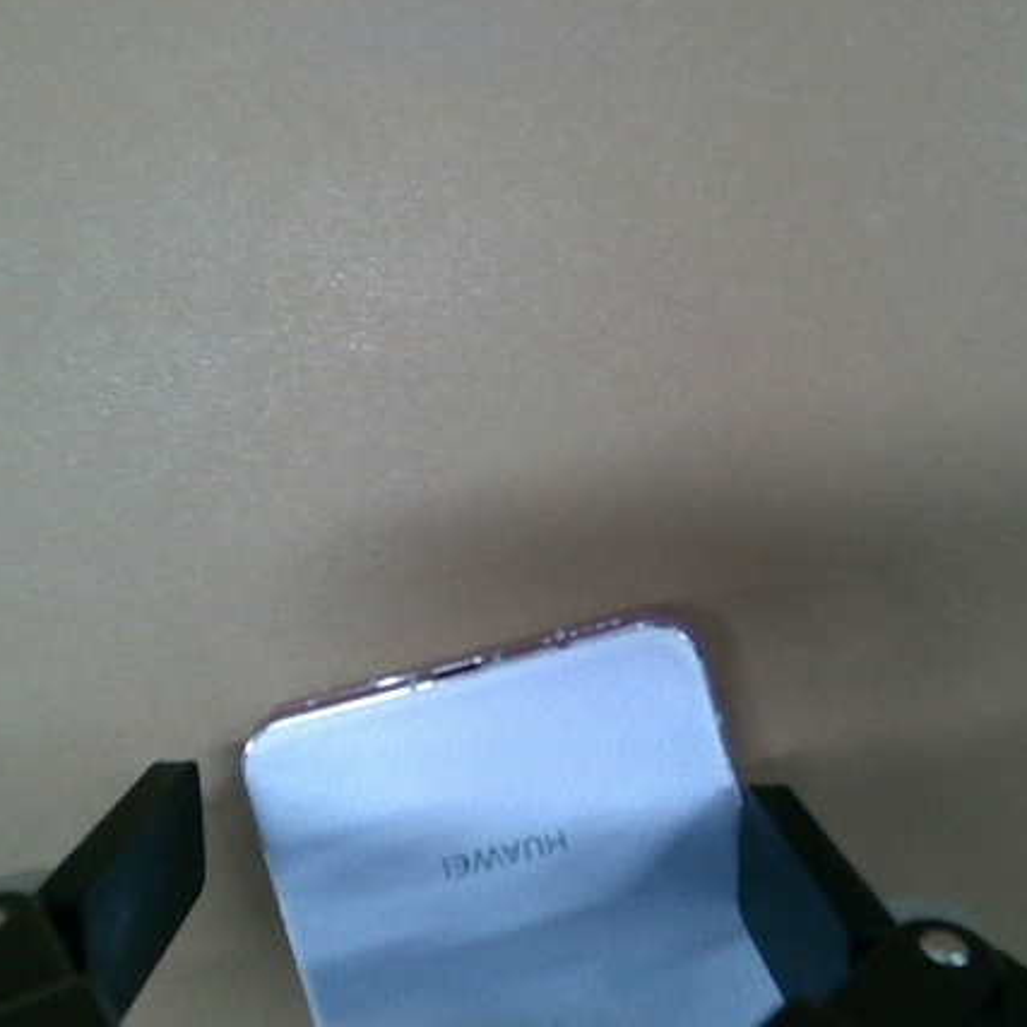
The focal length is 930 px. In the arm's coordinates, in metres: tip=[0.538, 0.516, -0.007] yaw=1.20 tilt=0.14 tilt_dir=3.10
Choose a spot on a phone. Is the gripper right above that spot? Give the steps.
Phone: pixel (499, 828)
Spot straight below the gripper: (483, 792)
Gap right in the picture ≈ 0.004 m
Gap up in the picture ≈ 0.001 m
Picture right, in the arm's axes = (cos(yaw), sin(yaw)) = (cos(1.20), sin(1.20)) = (0.362, 0.932)
Picture up, in the arm's axes = (-sin(yaw), cos(yaw)) = (-0.932, 0.362)
Move = gap right · picture right + gap up · picture up = 0.004 · (0.362, 0.932) + 0.001 · (-0.932, 0.362) = (0.001, 0.004) m
Target = tip + move = (0.538, 0.516) + (0.001, 0.004) = (0.539, 0.520) m
Length of the move = √(0.001² + 0.004²) = 0.004 m
Lined up (within 0.02 m)? 0.004 < 0.02, so yes
